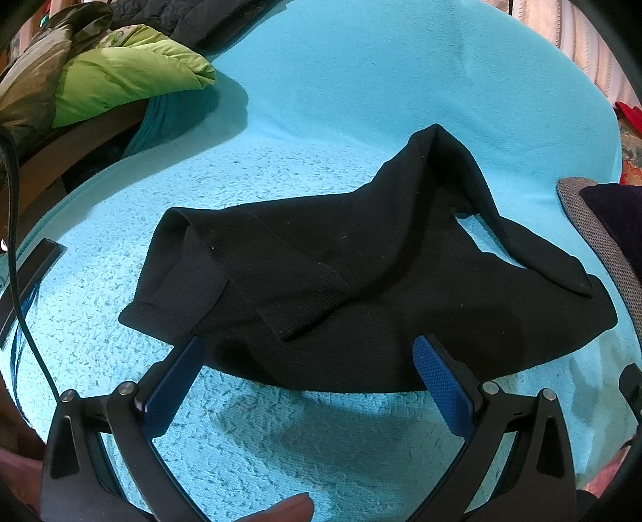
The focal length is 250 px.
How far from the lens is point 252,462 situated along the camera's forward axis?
0.100 m

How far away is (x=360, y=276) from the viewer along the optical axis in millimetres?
175

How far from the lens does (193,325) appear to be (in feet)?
0.465

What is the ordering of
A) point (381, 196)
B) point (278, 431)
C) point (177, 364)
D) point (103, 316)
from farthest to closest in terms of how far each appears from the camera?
point (381, 196) > point (103, 316) > point (278, 431) > point (177, 364)

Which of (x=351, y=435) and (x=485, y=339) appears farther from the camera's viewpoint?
(x=485, y=339)

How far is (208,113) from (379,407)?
64.2 cm

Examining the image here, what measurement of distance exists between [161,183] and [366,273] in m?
0.296

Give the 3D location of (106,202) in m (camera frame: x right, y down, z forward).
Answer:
(-0.290, -0.087, 0.254)

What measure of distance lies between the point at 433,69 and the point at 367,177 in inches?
14.25

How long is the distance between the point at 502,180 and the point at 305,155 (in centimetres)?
44.2

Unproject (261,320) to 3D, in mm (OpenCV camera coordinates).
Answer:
(-31, 35, 150)

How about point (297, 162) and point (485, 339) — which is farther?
point (297, 162)

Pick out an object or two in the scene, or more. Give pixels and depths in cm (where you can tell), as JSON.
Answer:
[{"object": "turquoise fleece blanket", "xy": [361, 80], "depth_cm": 41.4}, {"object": "black cable", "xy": [12, 242]}]

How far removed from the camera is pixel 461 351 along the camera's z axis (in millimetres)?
144

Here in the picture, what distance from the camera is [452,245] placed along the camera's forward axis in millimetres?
217

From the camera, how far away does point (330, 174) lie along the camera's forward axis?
0.316 meters

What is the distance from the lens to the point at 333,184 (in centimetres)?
29.6

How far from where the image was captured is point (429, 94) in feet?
1.308
